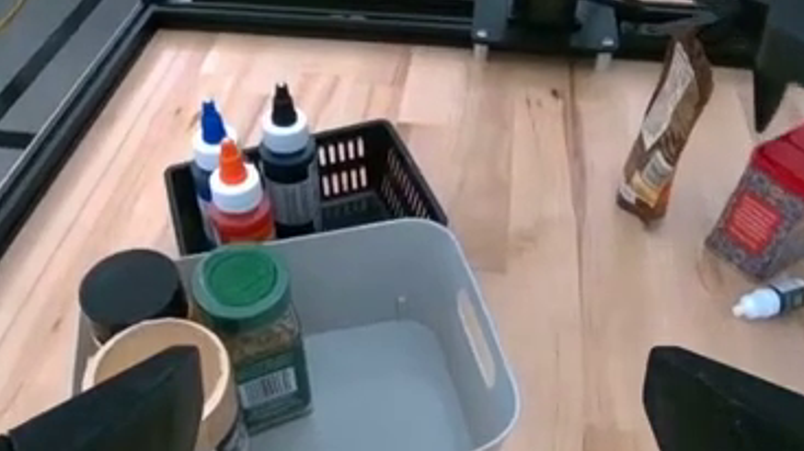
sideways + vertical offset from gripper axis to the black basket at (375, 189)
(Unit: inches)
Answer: 0.2 to the left / 2.8 down
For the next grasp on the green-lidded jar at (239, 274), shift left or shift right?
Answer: left
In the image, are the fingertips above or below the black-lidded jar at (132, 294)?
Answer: below
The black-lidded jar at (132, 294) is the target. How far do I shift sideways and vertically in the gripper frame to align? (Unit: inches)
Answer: 4.4 to the left / 2.5 down
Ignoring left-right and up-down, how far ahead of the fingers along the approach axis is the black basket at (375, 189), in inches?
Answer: 15.6
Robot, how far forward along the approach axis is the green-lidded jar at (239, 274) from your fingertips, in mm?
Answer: 203
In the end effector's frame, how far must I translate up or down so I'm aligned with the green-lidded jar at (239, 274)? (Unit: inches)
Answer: 2.4 down
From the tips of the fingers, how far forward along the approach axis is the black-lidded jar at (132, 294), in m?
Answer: 0.185
